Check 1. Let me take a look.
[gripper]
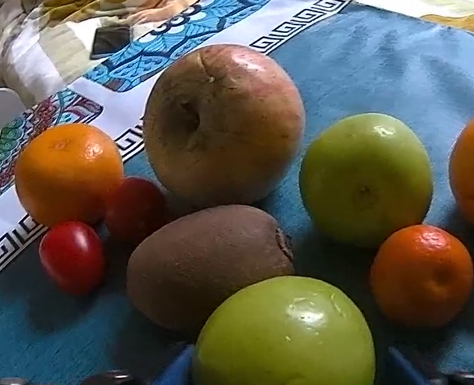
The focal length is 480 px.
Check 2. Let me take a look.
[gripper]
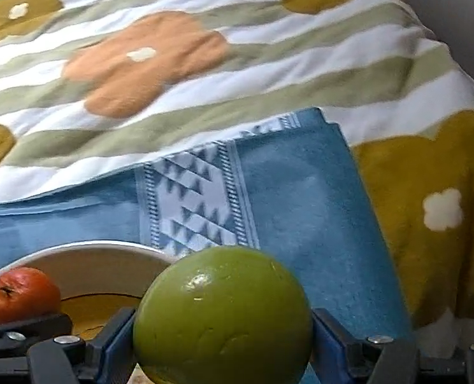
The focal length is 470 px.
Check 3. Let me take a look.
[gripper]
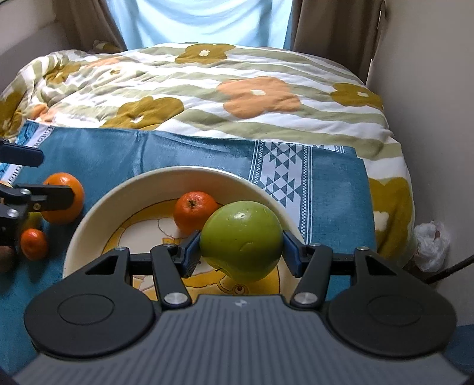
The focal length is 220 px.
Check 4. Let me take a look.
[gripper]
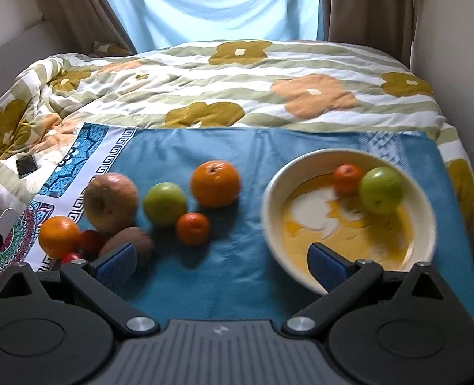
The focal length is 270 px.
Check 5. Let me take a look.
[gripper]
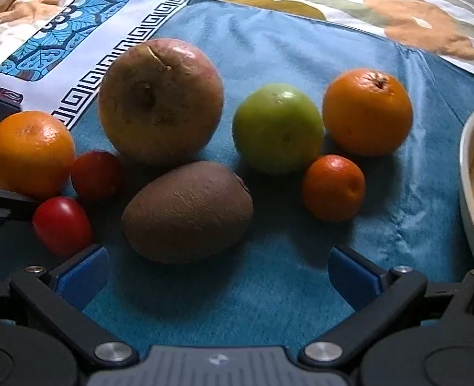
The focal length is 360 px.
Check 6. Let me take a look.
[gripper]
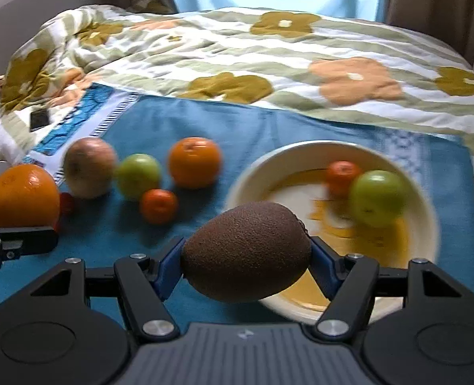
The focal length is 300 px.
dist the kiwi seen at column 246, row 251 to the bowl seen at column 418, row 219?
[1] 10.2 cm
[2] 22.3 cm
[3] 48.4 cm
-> [2]
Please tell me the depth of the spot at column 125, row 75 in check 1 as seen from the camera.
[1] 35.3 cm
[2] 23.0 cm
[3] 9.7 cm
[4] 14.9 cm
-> [1]
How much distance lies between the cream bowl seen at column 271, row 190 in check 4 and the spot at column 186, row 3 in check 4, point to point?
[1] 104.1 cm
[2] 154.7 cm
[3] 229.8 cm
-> [2]
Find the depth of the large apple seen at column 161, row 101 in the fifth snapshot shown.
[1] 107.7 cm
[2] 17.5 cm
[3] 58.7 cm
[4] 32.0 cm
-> [2]
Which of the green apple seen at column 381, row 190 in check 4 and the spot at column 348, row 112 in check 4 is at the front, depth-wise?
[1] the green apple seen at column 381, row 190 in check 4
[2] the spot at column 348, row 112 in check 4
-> [1]
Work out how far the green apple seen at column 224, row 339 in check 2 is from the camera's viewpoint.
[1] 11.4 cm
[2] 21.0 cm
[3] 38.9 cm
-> [1]
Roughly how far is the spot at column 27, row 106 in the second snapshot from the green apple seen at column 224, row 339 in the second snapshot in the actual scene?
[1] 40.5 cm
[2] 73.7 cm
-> [2]
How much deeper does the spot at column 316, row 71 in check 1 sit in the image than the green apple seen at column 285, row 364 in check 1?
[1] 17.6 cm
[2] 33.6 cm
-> [1]
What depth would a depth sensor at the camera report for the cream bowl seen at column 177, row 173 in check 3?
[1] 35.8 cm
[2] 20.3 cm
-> [2]
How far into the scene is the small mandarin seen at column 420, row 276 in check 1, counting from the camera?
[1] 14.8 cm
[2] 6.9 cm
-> [1]
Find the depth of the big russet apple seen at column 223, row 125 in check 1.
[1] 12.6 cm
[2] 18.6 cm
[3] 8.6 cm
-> [2]
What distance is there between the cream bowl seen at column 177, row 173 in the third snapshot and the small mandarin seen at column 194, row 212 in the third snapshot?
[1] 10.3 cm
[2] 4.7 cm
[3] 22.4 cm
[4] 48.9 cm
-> [2]
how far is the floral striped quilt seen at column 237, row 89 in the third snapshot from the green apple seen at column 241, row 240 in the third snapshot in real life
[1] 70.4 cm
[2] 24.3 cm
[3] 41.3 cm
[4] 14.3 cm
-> [1]
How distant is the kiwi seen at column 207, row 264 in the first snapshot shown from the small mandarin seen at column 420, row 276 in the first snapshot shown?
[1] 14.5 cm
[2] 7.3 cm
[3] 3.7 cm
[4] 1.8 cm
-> [2]
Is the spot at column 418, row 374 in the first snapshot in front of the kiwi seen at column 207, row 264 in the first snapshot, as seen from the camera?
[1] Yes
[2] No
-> [1]
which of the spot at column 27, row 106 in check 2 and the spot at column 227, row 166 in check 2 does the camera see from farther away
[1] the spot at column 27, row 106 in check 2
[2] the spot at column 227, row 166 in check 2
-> [1]
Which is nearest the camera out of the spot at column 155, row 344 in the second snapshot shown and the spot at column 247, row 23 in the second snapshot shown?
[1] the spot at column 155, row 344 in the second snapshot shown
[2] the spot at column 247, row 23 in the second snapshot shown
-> [1]
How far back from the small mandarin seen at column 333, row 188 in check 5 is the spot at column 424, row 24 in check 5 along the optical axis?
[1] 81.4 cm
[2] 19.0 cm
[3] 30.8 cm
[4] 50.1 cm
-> [4]
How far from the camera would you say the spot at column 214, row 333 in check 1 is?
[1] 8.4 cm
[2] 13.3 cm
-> [2]
